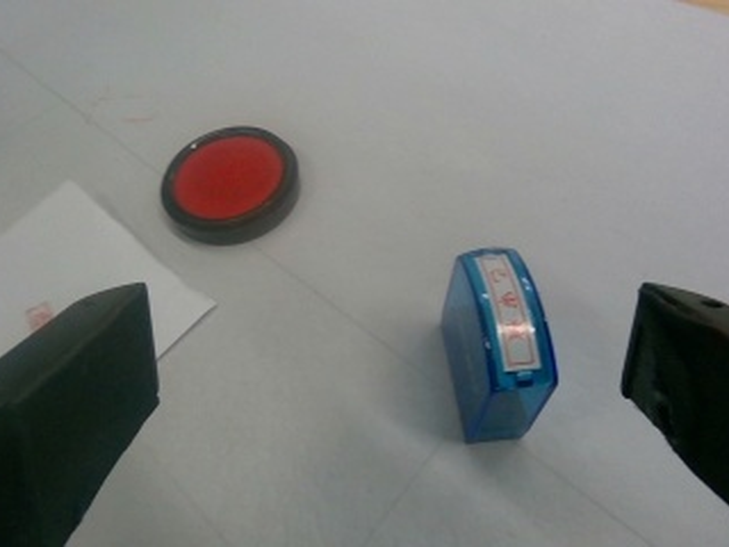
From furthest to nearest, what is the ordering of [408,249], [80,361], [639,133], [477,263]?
[639,133] > [408,249] > [477,263] > [80,361]

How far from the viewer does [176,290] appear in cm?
22.1

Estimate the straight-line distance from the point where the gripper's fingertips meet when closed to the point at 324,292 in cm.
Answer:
10.7

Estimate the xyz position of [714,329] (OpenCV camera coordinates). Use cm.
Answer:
(5.1, 0.8, 7.4)

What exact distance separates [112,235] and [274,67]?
14.7 cm

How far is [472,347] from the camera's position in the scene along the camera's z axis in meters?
0.155

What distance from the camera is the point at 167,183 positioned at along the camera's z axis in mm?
242

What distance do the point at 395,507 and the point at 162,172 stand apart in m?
0.205

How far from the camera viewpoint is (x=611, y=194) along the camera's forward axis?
0.777 ft

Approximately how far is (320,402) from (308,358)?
0.019m

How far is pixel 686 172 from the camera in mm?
241

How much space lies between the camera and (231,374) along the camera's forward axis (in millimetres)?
199

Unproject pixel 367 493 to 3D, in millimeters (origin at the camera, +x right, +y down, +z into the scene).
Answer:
(1, 77, 172)

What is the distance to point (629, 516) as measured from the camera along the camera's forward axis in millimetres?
165

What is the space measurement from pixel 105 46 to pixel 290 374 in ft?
0.926

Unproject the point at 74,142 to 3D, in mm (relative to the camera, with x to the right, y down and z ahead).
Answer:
(-171, -77, 282)

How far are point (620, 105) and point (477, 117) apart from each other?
7.5 centimetres

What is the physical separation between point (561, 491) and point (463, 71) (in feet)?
0.752

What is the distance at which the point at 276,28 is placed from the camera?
33.2cm

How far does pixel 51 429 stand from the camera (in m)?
0.061

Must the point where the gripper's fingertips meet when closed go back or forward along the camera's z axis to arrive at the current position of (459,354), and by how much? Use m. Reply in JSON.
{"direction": "forward", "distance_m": 0.064}

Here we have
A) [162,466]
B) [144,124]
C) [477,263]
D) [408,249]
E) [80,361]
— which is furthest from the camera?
[144,124]

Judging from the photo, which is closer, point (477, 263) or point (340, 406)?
point (477, 263)

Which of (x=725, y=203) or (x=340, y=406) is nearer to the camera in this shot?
(x=340, y=406)

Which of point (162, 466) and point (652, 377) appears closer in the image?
point (652, 377)

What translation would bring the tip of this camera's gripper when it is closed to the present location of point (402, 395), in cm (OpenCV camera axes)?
(1.0, 4.0, 7.8)

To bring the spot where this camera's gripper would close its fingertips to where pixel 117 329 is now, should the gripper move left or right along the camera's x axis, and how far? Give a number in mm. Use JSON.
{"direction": "left", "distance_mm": 43}
